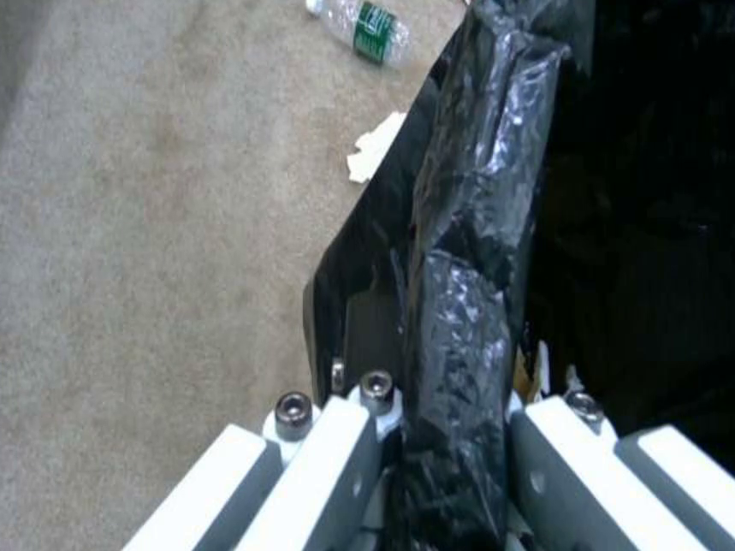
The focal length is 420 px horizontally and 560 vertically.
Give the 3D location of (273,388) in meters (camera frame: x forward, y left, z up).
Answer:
(0.495, 0.112, -0.101)

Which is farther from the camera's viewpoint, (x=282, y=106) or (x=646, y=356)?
(x=282, y=106)

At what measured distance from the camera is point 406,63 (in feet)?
2.34

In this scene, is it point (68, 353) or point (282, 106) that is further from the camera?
point (282, 106)

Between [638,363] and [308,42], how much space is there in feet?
1.99

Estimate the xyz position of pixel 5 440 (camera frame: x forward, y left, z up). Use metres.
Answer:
(0.416, 0.366, -0.125)

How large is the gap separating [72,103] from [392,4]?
515 mm

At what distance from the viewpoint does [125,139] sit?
0.55m

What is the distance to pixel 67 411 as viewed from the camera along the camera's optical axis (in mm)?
437

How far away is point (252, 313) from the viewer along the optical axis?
20.38 inches

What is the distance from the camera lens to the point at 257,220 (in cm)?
55.7

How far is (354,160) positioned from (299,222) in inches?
4.43

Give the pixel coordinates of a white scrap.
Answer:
[375, 145]

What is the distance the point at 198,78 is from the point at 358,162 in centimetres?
24.9

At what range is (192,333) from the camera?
493mm

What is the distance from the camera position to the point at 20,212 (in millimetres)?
488

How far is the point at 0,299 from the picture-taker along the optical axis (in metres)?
0.46

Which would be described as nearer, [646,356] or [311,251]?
[646,356]
